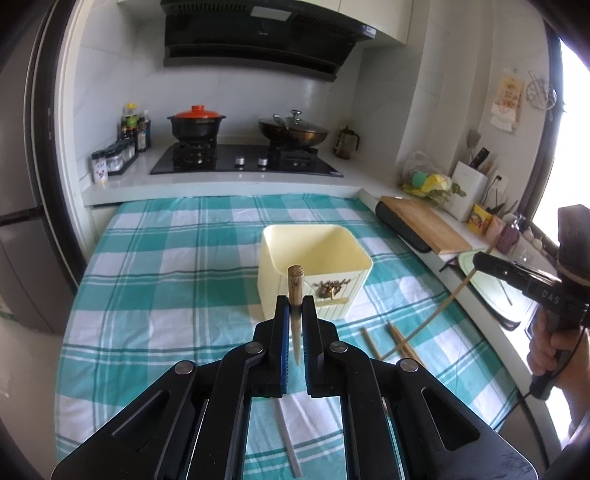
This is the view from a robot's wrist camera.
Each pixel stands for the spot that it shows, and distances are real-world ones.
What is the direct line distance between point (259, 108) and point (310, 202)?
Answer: Roughly 27.2 inches.
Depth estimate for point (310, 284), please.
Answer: 12.2 inches from the camera.
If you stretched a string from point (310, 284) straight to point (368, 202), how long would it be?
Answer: Roughly 23.8 inches in a straight line.
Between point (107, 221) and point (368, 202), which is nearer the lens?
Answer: Point (107, 221), I think.
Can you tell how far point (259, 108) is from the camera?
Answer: Approximately 41.5 inches.
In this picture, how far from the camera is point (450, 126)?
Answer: Its depth is about 30.0 inches.
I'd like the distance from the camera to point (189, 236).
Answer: Maybe 20.2 inches.
